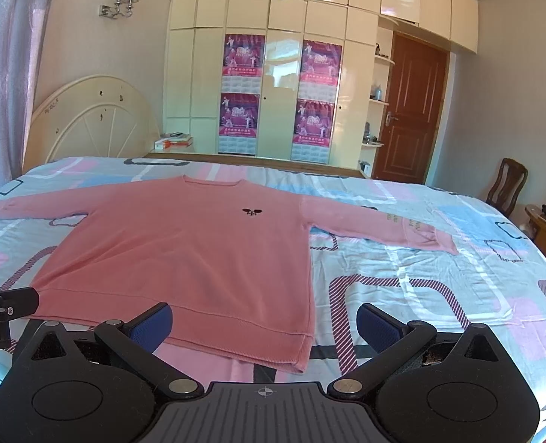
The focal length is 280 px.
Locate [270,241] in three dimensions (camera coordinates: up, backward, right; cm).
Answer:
(-3.7, -51.4, -0.4)

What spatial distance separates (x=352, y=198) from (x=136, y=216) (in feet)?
1.814

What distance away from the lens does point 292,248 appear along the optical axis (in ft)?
1.643

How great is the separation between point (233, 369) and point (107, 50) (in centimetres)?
217.7

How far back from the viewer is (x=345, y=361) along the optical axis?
29.5 cm

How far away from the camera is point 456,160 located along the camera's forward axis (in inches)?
109.32

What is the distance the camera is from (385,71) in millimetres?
2735

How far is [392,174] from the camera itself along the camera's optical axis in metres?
3.347

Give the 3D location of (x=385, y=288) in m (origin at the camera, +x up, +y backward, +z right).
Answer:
(-0.108, -0.422, 0.185)

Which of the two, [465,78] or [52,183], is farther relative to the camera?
[465,78]

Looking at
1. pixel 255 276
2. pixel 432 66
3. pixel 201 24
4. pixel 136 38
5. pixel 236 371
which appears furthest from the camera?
pixel 432 66

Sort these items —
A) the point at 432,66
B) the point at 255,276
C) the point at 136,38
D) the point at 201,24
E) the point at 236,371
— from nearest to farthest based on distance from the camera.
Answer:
the point at 236,371
the point at 255,276
the point at 136,38
the point at 201,24
the point at 432,66

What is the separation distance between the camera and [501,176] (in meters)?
1.963

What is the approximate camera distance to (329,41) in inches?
92.59

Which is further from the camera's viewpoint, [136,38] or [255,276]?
[136,38]

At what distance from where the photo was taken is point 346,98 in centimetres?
261.5

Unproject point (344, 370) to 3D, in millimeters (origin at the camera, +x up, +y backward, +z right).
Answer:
(-172, -284, 85)

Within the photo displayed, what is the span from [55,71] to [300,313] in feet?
5.727

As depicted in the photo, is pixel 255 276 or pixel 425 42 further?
pixel 425 42

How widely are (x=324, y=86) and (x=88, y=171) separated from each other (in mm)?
2439

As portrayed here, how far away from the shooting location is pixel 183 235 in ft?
1.641

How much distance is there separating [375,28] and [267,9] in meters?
1.101

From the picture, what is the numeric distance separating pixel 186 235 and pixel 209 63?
2.623m
